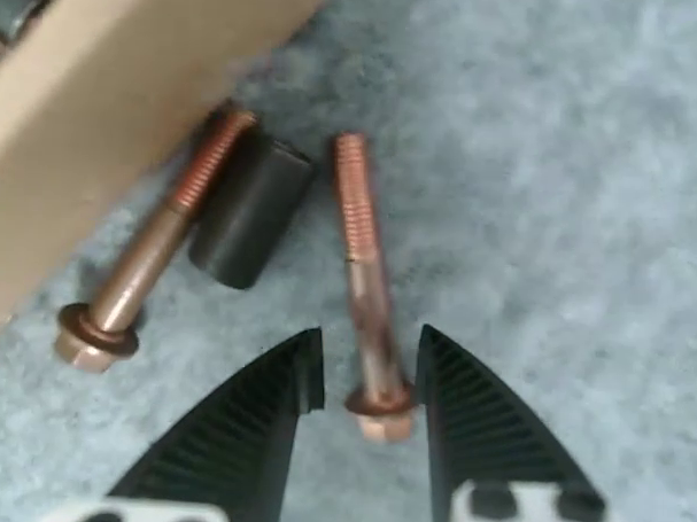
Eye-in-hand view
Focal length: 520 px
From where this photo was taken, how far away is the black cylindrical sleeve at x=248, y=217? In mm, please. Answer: 120
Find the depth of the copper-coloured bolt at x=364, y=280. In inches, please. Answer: 5.0
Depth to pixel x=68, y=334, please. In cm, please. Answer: 12.4
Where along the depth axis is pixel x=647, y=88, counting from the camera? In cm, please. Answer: 12.3
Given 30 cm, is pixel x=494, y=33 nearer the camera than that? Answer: yes
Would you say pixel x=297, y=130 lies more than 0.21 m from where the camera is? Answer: no
